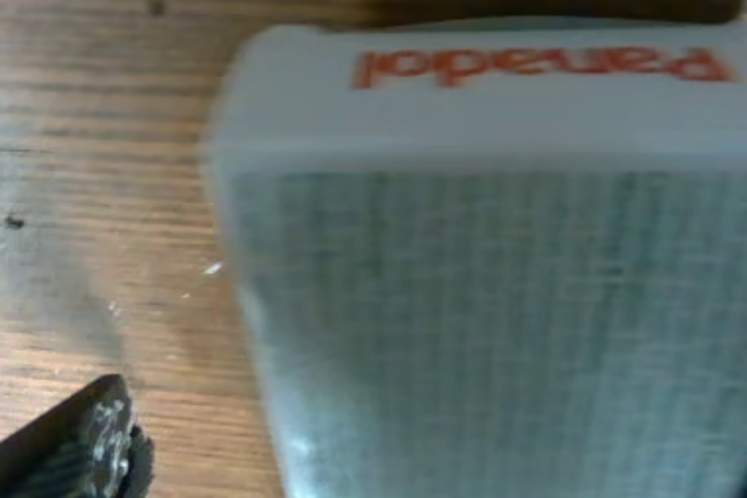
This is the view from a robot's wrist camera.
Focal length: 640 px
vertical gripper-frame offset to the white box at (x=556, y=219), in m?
up 0.046
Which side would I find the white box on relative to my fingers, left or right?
right
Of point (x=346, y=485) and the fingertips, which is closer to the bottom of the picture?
point (x=346, y=485)
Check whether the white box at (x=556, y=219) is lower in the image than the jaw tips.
no
